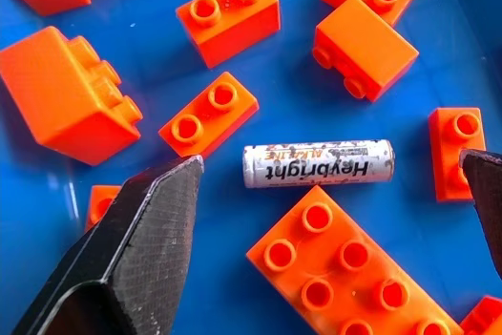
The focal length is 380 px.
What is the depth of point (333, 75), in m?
0.145
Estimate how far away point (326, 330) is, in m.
0.108
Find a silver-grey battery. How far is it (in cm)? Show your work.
Location: (317, 163)
Edges: (242, 167), (395, 160)
Size in pixels = √((395 − 242)² + (167 − 160)²) = 153 px
Real size ≈ 4.9 cm
Distance = focal length × real size / size in pixels = 380 × 4.9 / 153 = 12.2 cm
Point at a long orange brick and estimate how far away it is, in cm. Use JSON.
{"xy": [353, 282], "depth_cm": 11.2}
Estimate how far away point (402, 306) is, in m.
0.109
